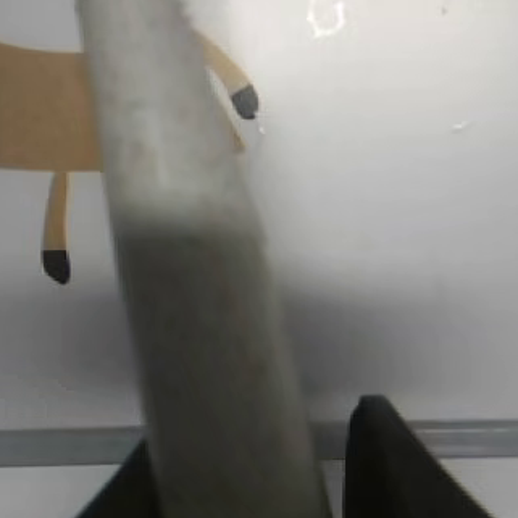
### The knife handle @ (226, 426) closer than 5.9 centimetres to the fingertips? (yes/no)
yes

